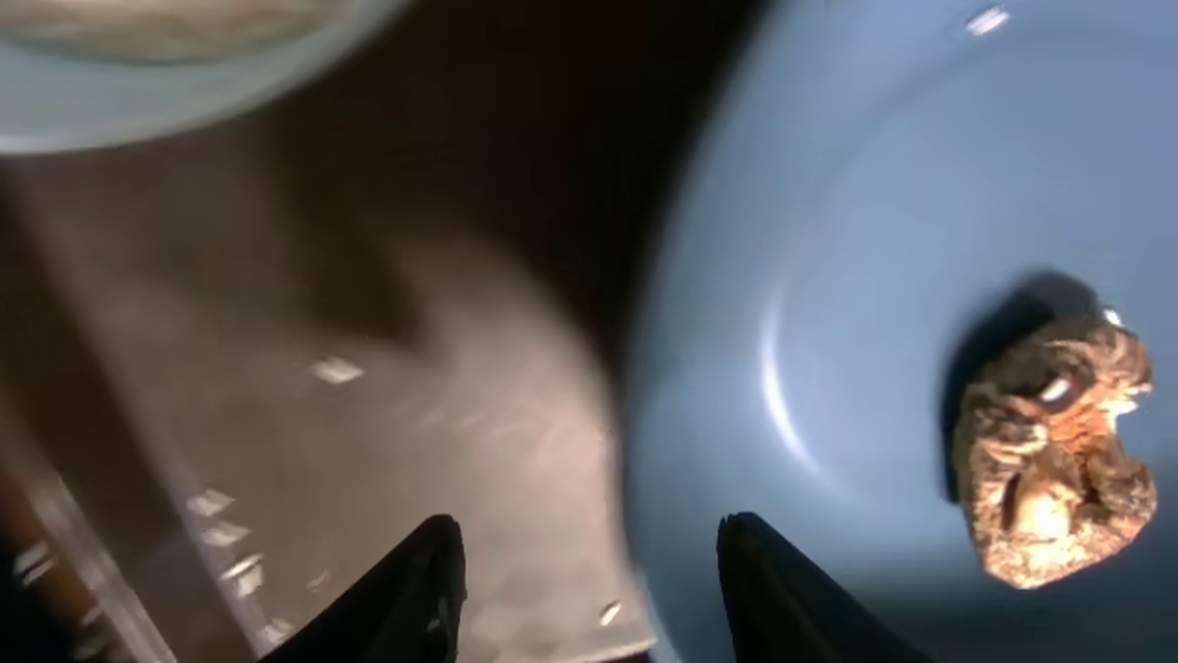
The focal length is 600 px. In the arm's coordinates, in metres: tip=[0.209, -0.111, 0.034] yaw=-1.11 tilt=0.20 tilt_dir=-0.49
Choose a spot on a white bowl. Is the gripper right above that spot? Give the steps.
White bowl: at (80, 102)
Where the gripper would land: (560, 423)
Offset right in the image ≈ -0.080 m
Offset up in the image ≈ 0.066 m
Image right, in the arm's axes = (cos(yaw), sin(yaw)) = (cos(-1.11), sin(-1.11)) = (0.445, -0.896)
Image up, in the arm's axes = (-sin(yaw), cos(yaw)) = (0.896, 0.445)
Move = offset right · image right + offset up · image up = -0.080 · (0.445, -0.896) + 0.066 · (0.896, 0.445) = (0.024, 0.101) m
New position = tip + move = (0.209, -0.111) + (0.024, 0.101) = (0.233, -0.010) m
Length of the move = √(0.024² + 0.101²) = 0.104 m
Lined up (within 0.02 m)? 0.104 ≥ 0.02, so no
